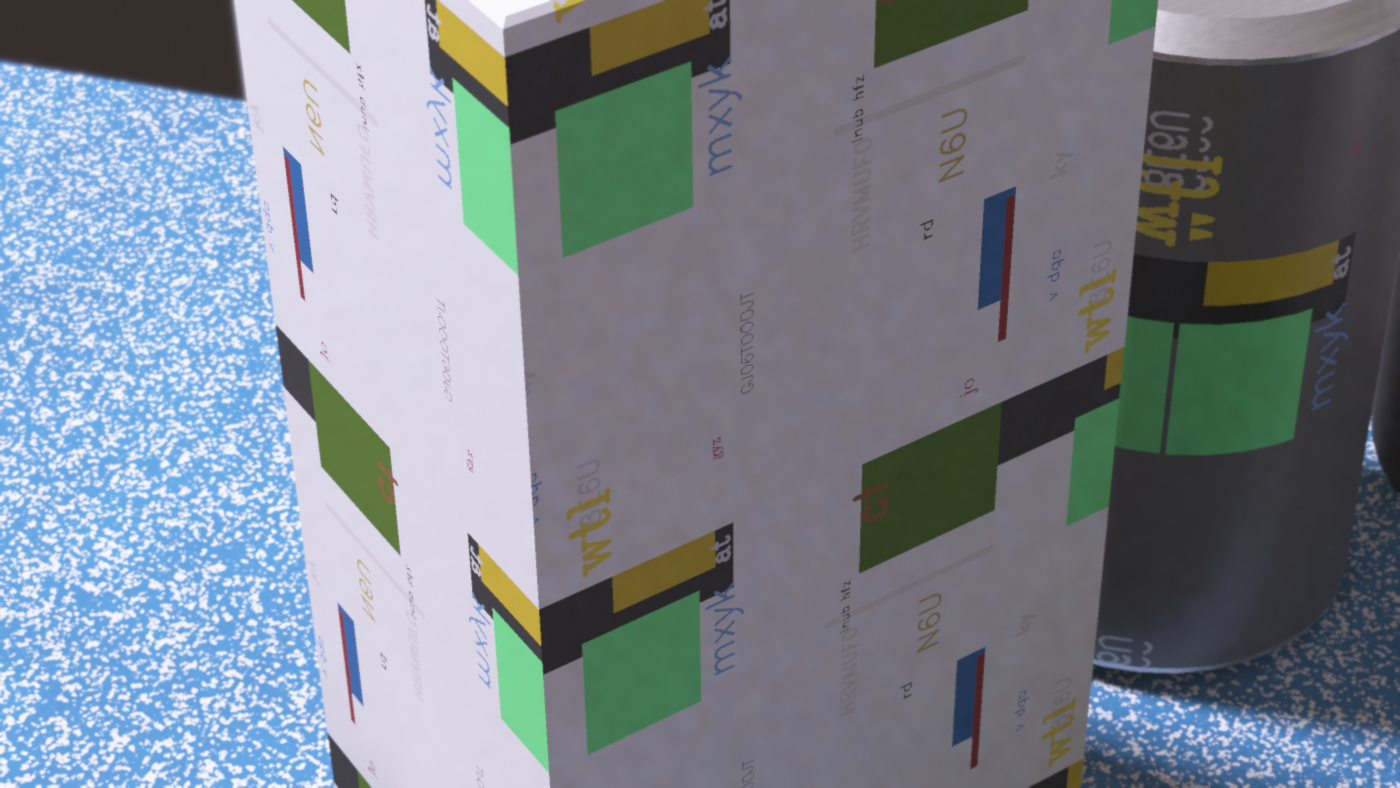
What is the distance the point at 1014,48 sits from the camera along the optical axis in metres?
0.329

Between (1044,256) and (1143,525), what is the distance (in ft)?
0.356

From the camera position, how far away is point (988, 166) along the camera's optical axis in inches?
13.25

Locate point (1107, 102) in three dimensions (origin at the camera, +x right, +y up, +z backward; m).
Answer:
(0.047, 0.034, -0.343)

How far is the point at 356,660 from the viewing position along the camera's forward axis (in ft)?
1.303

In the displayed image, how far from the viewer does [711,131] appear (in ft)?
1.013

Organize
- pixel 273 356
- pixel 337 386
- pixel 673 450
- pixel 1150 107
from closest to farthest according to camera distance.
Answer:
1. pixel 673 450
2. pixel 337 386
3. pixel 1150 107
4. pixel 273 356

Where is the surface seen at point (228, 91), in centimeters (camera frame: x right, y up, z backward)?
(-37.5, 24.1, -235.1)

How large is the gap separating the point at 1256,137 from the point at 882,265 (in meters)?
0.092

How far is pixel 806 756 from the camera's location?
37.7cm

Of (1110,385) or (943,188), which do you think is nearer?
(943,188)

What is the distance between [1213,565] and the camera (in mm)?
454

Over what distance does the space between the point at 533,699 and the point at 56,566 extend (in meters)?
0.176

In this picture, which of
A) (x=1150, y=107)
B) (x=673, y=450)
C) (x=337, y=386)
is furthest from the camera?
(x=1150, y=107)

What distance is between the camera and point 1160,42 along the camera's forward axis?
0.399 metres

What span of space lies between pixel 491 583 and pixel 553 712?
0.055 feet

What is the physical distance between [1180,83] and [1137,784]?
11.6 centimetres

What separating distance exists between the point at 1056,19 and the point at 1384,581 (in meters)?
0.191

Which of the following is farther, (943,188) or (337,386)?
(337,386)

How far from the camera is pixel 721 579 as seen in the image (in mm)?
348

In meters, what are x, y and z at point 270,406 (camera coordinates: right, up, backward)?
(-0.077, -0.002, -0.530)

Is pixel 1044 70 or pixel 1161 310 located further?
pixel 1161 310

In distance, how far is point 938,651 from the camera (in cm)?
38.1
